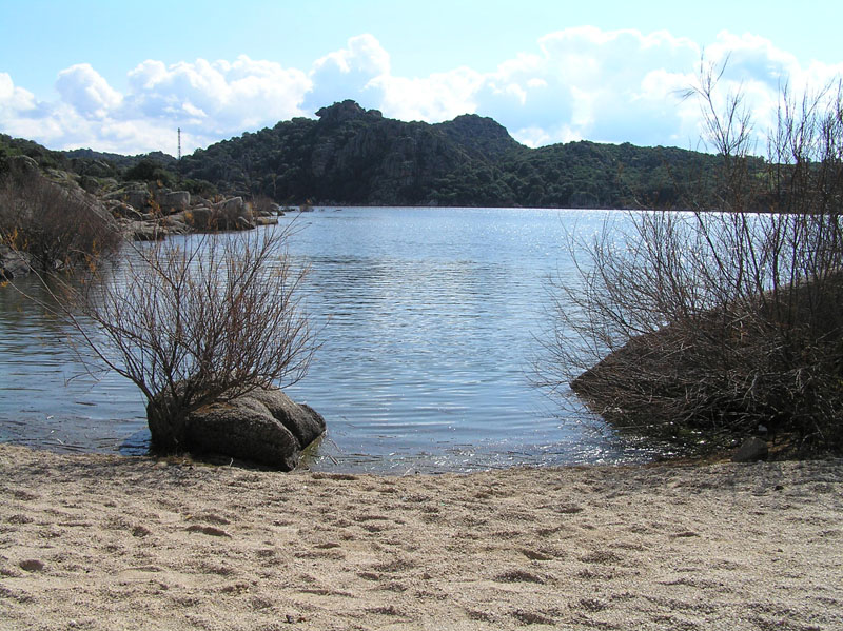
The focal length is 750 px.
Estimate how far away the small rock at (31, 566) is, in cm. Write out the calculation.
Edges: (18, 565), (44, 565)
Actual span ≈ 15.6 cm
Span in pixels = 44 − 18 = 26 px
Depth = focal length × actual span ÷ span in pixels = 750 × 15.6 ÷ 26 = 450.0 cm
